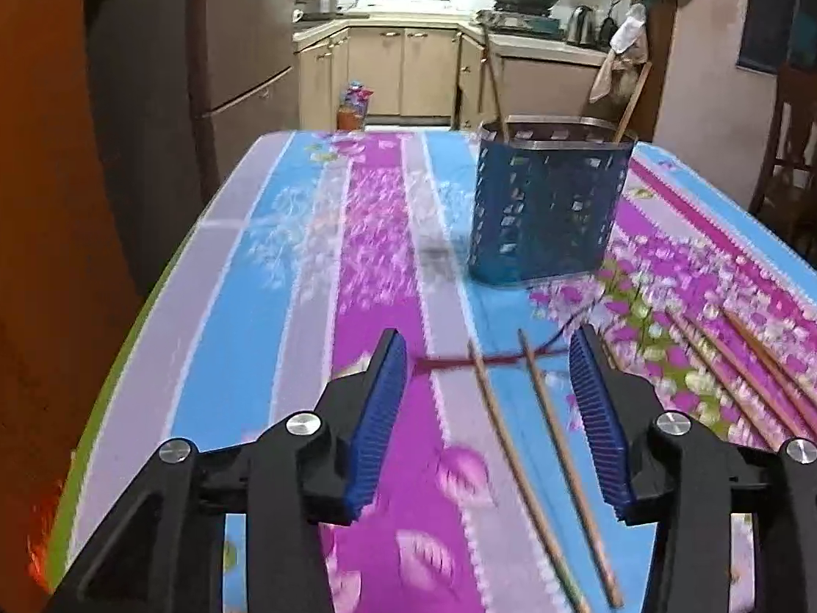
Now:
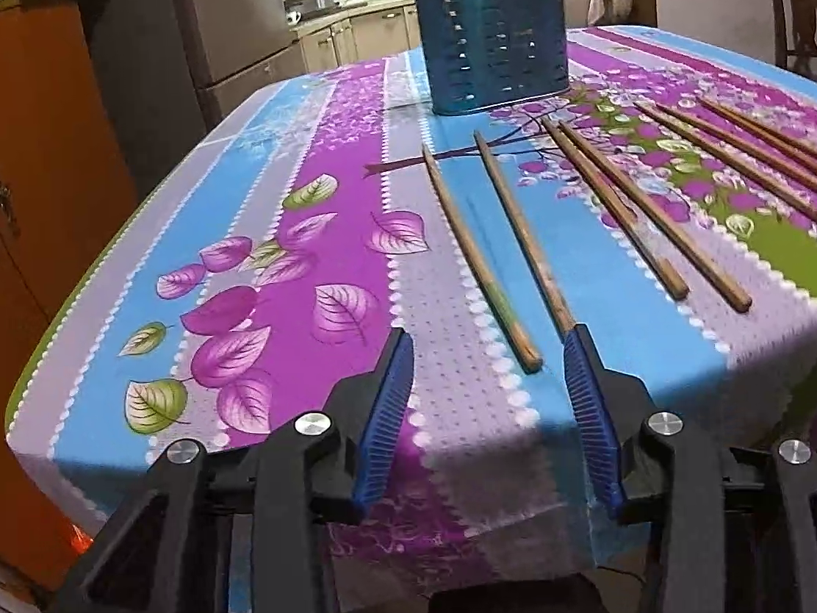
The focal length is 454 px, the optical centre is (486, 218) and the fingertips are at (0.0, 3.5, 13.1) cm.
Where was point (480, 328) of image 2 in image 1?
[550, 594]
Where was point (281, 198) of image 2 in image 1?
[322, 382]
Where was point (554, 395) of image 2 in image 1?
out of view
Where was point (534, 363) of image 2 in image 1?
out of view
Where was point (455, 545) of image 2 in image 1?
out of view
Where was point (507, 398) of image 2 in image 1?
out of view
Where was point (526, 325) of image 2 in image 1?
[586, 595]
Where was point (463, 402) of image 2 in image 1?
out of view
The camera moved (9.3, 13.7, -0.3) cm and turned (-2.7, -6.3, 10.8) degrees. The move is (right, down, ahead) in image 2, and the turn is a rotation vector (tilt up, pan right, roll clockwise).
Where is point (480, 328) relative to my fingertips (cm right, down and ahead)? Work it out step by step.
In image 1: (550, 594)
Lens distortion: too large to triangulate
Depth ≈ 18.4 cm
Right of the camera ≈ -0.3 cm
Down from the camera ≈ 4.6 cm
From the fingertips = (right, down, depth) − fingertips = (-0.3, 4.6, 18.4) − (0.0, 3.5, 13.1) = (-0.3, 1.1, 5.3) cm
Would the fingertips close on that exact spot? no
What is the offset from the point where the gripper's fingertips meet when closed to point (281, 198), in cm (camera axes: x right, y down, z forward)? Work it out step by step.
In image 1: (322, 382)
Lens distortion: too large to triangulate
Depth ≈ 32.2 cm
Right of the camera ≈ -15.7 cm
Down from the camera ≈ -1.5 cm
From the fingertips = (right, down, depth) − fingertips = (-15.7, -1.5, 32.2) − (0.0, 3.5, 13.1) = (-15.7, -5.0, 19.1) cm
Would the fingertips close on that exact spot? no
